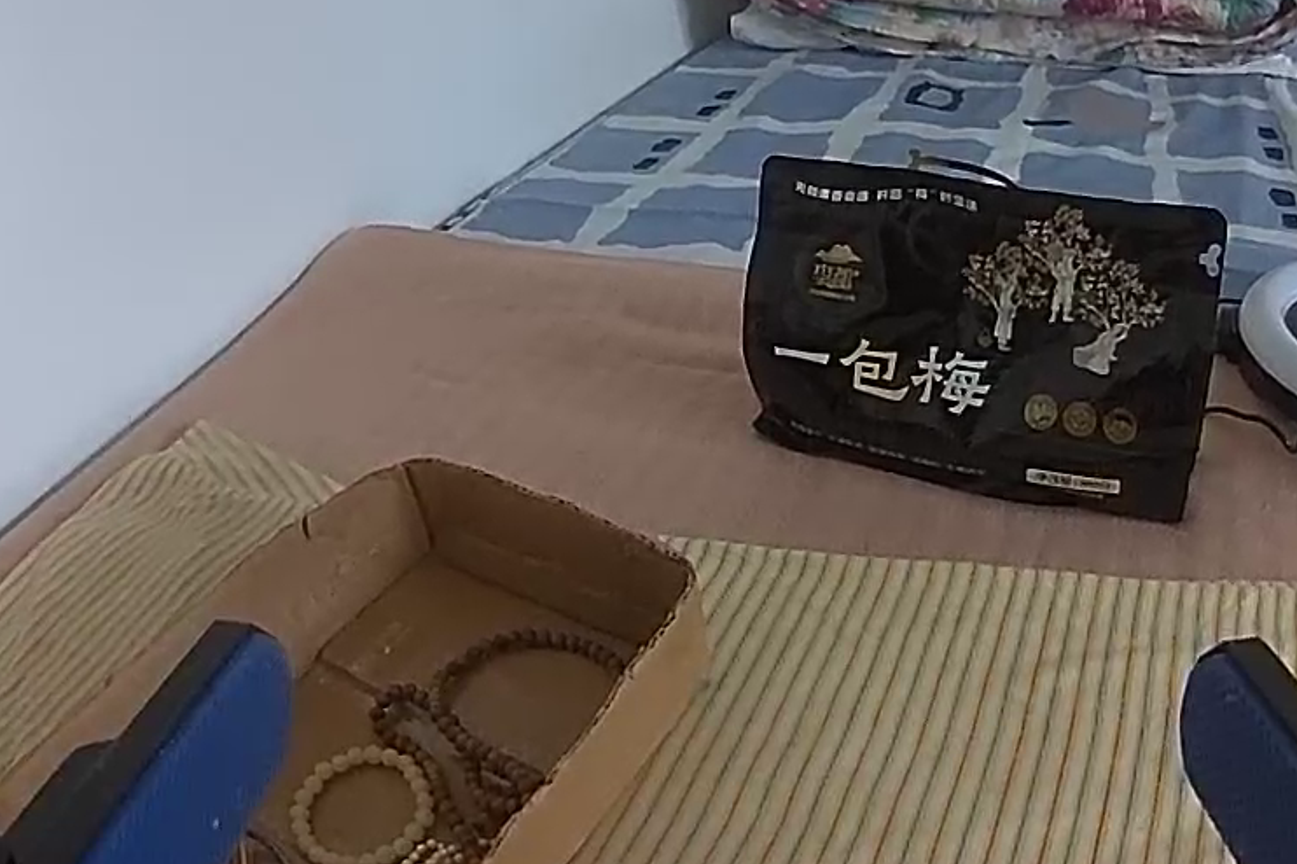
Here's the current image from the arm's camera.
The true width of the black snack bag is 149 millimeters.
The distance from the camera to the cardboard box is 490 millimeters.
